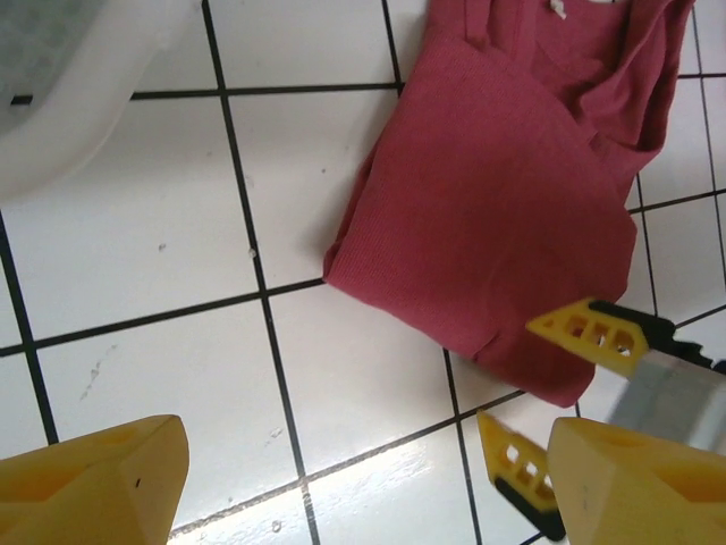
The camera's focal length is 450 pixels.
- Is 70mm of forward travel too little to carry the fingertips to the point where they line up with the white basket at pixel [76, 56]? Format: JSON
- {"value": true}
- Say right or left: which way should the red cloth at pixel [488, 220] move to be centred horizontally in this photo? Format: JSON
- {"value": "left"}
- When the red cloth at pixel [488, 220] is moved to the white basket at pixel [76, 56], does it go right or left in the photo? Format: JSON
- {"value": "left"}
- Up or down in the image: which way must the white basket at pixel [76, 56] move to reach the red cloth at pixel [488, 220]? Format: JSON
- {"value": "down"}
